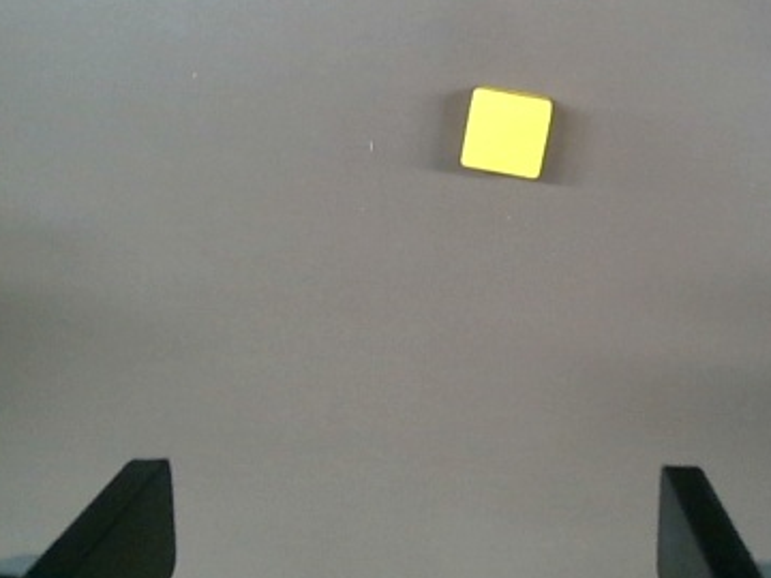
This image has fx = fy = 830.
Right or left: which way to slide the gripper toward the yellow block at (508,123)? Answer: right
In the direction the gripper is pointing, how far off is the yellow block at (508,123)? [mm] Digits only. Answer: 364
